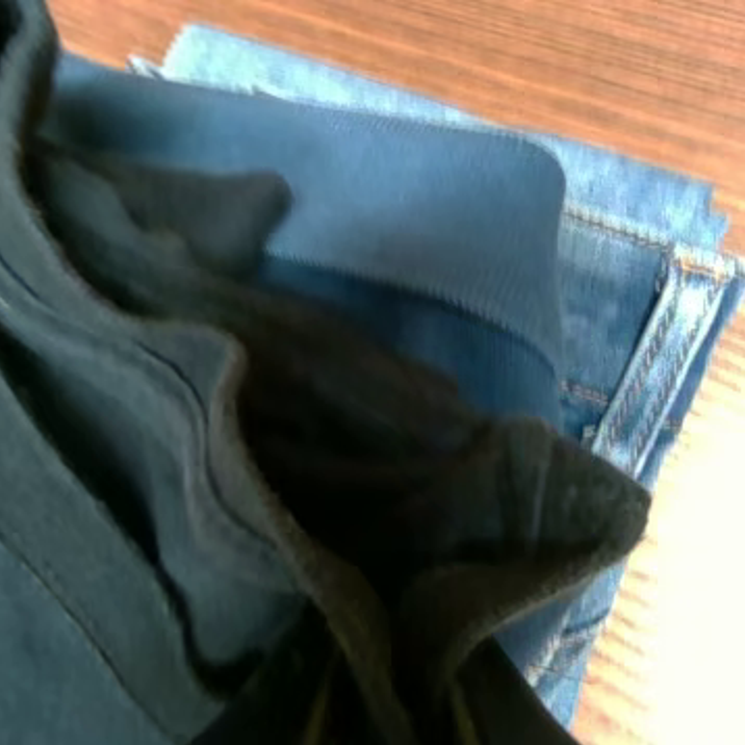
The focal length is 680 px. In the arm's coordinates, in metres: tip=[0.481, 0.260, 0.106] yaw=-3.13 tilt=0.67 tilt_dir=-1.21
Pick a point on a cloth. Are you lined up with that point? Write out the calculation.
Cloth: at (652, 290)
Where the gripper would land if lowered vertically: (486, 550)
Gap right in the image ≈ 0.043 m
Gap up in the image ≈ 0.057 m
Image right, in the arm's axes = (cos(yaw), sin(yaw)) = (cos(-3.13), sin(-3.13)) = (-1.000, -0.012)
Image up, in the arm's axes = (-sin(yaw), cos(yaw)) = (0.012, -1.000)
Move = gap right × image right + gap up × image up = 0.043 × (-1.000, -0.012) + 0.057 × (0.012, -1.000) = (-0.042, -0.058) m
Target = tip + move = (0.481, 0.260) + (-0.042, -0.058) = (0.439, 0.202) m
Distance to move = √((-0.042)² + (-0.058)²) = 0.072 m
Lined up (within 0.02 m)? 0.072 ≥ 0.02, so no
